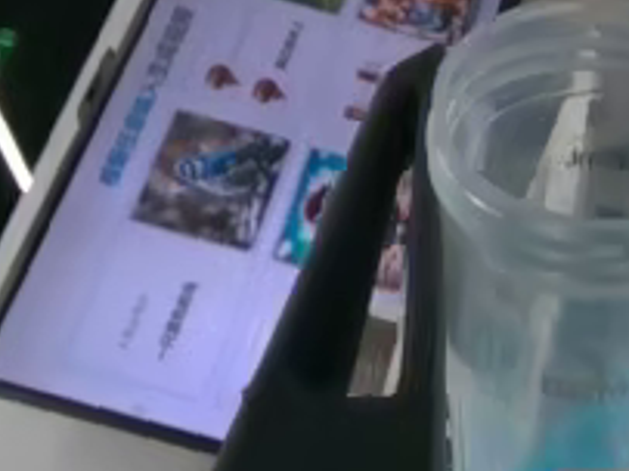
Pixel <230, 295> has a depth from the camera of 2.9 meters.
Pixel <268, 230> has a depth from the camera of 2.9 meters.
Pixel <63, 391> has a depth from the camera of 2.8 meters.
